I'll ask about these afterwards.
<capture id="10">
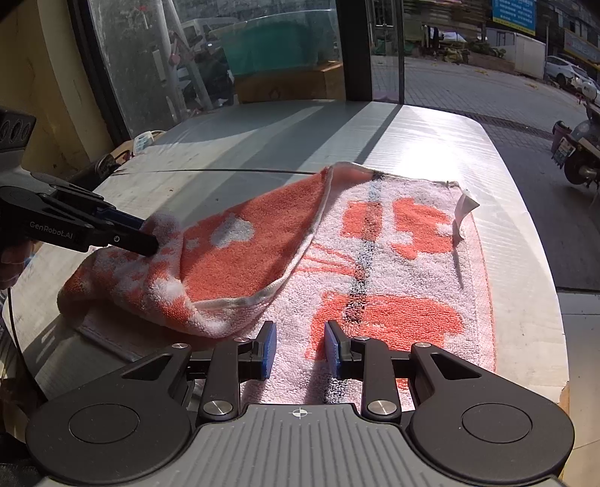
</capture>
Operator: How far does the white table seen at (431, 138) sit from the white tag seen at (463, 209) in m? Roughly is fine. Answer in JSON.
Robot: {"result_m": 0.20}
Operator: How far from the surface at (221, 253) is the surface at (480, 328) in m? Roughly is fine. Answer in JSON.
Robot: {"result_m": 0.20}
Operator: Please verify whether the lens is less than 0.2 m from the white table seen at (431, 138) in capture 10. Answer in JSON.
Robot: {"result": false}
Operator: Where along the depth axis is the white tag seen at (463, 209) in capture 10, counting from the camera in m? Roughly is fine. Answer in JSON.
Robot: {"result_m": 0.22}
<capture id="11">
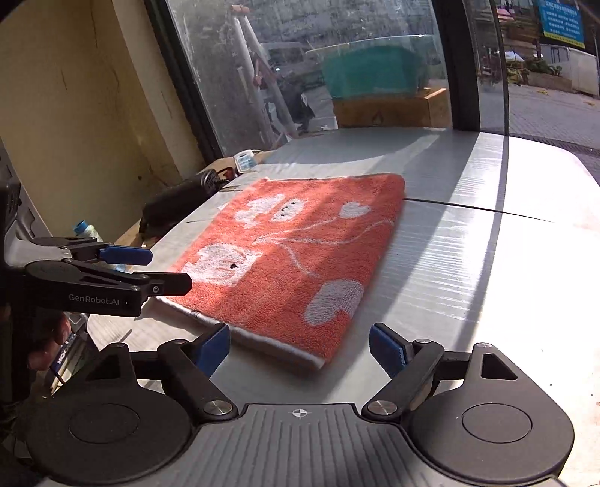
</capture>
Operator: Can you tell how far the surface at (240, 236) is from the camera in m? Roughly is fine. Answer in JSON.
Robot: {"result_m": 0.33}
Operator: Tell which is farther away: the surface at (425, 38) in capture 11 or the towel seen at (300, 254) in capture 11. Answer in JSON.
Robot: {"result": "surface at (425, 38) in capture 11"}
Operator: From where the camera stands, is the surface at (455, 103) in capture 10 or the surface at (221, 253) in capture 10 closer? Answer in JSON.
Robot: {"result": "surface at (221, 253) in capture 10"}
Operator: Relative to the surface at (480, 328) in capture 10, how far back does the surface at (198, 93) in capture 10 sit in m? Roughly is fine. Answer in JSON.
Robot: {"result_m": 0.49}
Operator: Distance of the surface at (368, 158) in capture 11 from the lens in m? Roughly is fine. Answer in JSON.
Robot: {"result_m": 0.44}
